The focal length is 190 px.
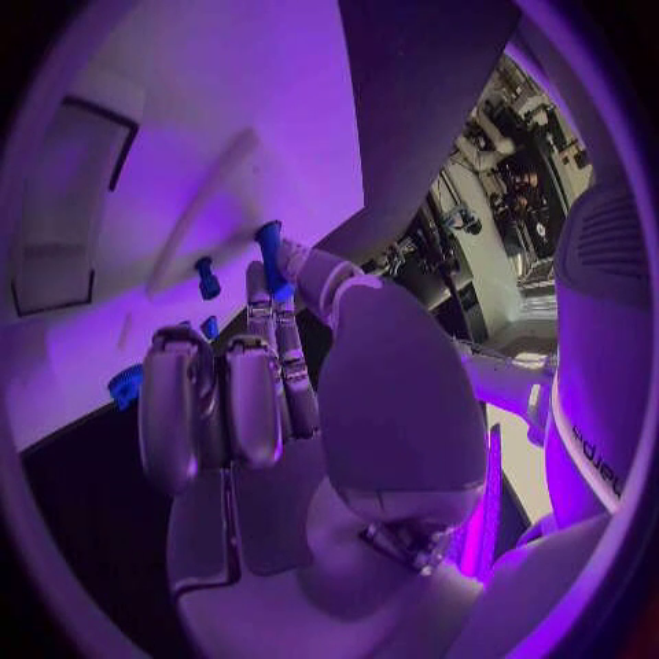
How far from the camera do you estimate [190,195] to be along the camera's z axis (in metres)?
0.06

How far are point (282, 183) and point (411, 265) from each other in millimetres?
1417

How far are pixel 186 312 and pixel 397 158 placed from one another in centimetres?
23.3

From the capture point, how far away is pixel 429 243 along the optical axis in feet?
1.64

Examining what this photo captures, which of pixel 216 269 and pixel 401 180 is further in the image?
pixel 401 180

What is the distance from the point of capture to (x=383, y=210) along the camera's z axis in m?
0.26

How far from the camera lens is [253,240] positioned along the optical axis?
0.13 metres

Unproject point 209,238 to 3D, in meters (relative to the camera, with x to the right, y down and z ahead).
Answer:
(-0.069, -0.044, 0.093)

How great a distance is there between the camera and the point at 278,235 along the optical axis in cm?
11.9

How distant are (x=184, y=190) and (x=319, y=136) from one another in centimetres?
7.4

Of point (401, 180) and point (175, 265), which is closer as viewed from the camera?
point (175, 265)

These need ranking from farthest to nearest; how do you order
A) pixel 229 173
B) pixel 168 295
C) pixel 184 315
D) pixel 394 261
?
pixel 394 261 → pixel 184 315 → pixel 168 295 → pixel 229 173

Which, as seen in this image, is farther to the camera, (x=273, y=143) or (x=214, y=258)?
(x=214, y=258)

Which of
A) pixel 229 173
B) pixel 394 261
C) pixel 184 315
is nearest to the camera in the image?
pixel 229 173

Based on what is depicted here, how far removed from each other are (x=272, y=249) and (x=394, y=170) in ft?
0.50

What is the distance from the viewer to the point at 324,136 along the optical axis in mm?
85

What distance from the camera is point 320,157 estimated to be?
98 mm

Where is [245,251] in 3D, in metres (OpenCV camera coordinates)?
(-0.063, -0.049, 0.133)

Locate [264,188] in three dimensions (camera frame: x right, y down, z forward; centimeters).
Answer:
(-3.6, -6.6, 9.3)

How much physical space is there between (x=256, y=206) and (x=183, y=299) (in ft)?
0.28

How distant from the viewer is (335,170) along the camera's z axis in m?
0.12

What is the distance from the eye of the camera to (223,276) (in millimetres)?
140

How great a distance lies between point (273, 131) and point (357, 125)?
0.06m
